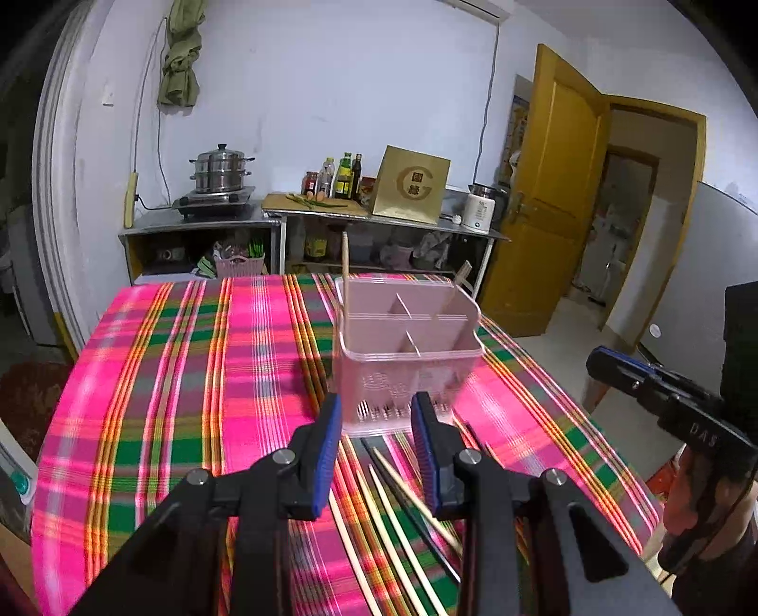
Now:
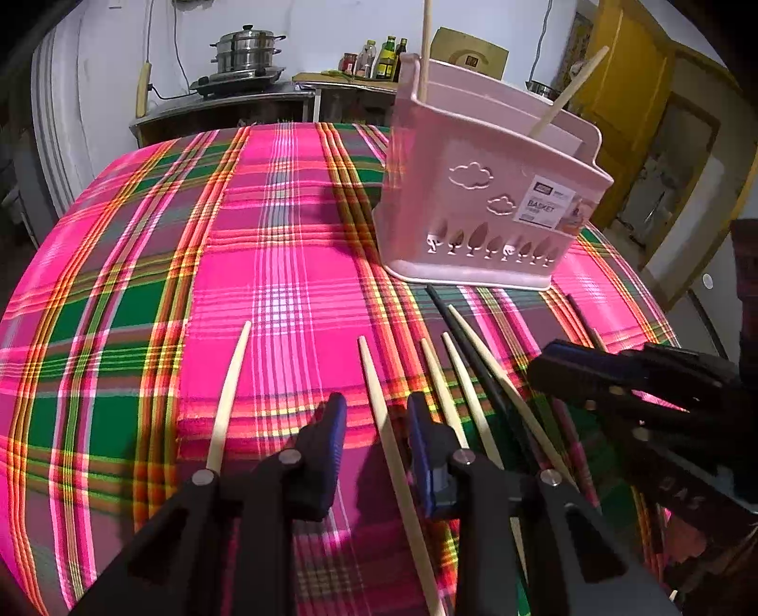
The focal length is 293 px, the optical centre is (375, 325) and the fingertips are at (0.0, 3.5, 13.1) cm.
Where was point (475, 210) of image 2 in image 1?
[383, 396]
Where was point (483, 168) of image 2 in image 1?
[383, 377]
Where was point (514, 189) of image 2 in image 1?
[405, 381]
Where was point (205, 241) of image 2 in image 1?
[222, 410]
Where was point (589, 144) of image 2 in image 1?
[472, 319]
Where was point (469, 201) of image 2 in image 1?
[377, 393]
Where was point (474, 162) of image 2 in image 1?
[376, 376]
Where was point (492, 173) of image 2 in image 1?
[389, 378]
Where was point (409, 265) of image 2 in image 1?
[349, 426]
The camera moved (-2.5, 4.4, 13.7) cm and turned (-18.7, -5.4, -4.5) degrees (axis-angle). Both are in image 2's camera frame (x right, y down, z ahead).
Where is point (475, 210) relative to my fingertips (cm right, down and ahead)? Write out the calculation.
In image 1: (383, 396)
Lens distortion: too large to triangulate
Depth by eye: about 15.2 cm
Right of the camera: about 5.8 cm
Down from the camera: about -6.6 cm
From the fingertips = (right, down, depth) - fingertips = (5.8, -6.6, 15.2) - (0.0, 3.5, 13.1) = (5.8, -10.1, 2.1) cm
Between the fingers? no
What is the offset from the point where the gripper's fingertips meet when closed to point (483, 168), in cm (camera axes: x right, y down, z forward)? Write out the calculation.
In image 1: (383, 377)
Lens distortion: too large to triangulate
Depth by eye: about 13.0 cm
Right of the camera: about 5.7 cm
Down from the camera: about -8.3 cm
From the fingertips = (right, down, depth) - fingertips = (5.7, -8.3, 13.0) - (0.0, 3.5, 13.1) = (5.7, -11.8, -0.1) cm
Between the fingers? no
